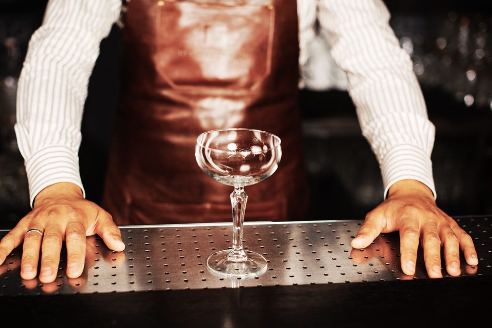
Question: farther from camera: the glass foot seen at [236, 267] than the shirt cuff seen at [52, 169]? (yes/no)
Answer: no

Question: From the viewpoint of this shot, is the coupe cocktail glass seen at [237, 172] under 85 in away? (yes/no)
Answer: yes

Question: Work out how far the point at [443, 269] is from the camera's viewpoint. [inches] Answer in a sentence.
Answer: Looking through the camera, the point at [443, 269] is about 42.9 in away.

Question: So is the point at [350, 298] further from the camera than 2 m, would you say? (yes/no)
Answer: no

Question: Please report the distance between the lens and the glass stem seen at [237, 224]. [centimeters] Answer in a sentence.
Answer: The range from the camera to the glass stem seen at [237, 224] is 106.8 cm.

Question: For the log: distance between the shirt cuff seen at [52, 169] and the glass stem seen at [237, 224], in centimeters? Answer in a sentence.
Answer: The estimated distance from the glass stem seen at [237, 224] to the shirt cuff seen at [52, 169] is 30.5 cm.

